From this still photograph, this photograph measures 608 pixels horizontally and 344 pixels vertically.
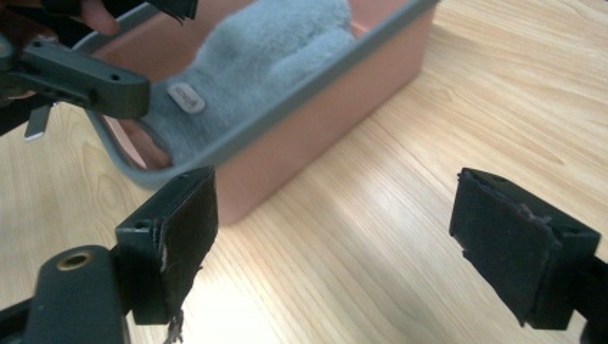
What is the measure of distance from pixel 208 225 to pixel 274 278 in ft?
0.443

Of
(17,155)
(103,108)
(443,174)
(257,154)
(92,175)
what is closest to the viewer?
(103,108)

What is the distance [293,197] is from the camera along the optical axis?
244 millimetres

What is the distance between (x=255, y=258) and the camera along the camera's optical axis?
22.3 cm

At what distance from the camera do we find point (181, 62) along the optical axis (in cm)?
29.8

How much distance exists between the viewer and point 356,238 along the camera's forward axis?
218 mm

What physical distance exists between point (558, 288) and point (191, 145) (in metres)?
0.195

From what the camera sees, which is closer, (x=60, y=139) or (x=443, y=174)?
(x=443, y=174)

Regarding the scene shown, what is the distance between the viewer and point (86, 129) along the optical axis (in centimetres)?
32.7

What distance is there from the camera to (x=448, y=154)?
9.46 inches

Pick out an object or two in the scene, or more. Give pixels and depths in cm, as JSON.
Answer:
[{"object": "bin wall", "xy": [323, 108], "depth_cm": 21.4}, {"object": "cloth", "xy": [273, 43], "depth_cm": 24.8}]

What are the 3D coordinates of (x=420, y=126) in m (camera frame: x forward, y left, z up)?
(0.258, -0.098, 0.038)

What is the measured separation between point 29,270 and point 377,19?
1.241 feet

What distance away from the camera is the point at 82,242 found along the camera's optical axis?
255mm

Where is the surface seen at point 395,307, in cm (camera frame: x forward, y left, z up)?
(19.1, -5.7, -8.3)

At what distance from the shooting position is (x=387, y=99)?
10.99 inches

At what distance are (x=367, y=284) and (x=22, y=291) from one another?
0.865 ft

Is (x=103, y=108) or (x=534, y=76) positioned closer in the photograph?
(x=103, y=108)
